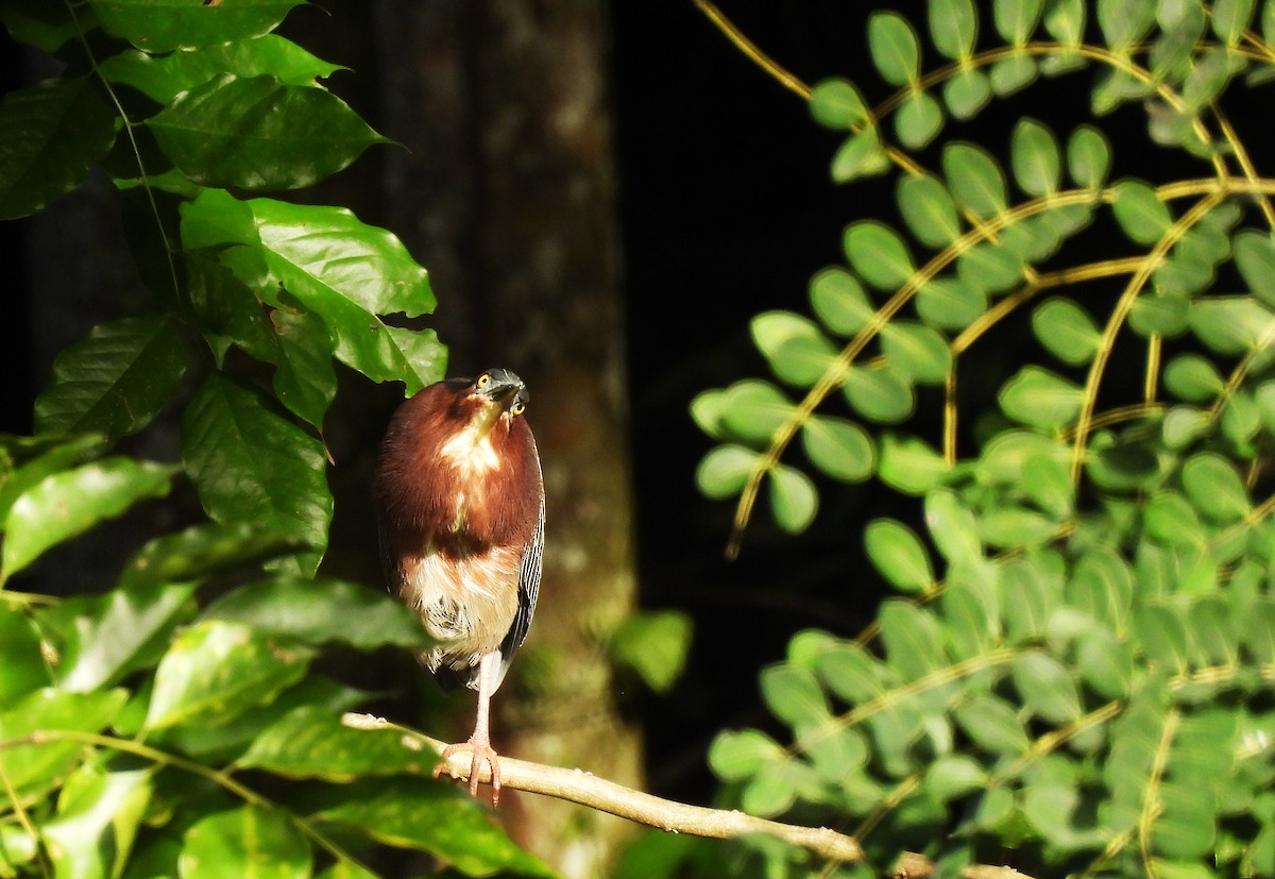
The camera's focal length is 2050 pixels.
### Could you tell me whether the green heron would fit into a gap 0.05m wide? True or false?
false

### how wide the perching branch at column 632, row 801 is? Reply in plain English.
Just about 0.014m.

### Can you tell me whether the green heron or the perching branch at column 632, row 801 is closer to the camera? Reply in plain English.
The perching branch is the nearer one.

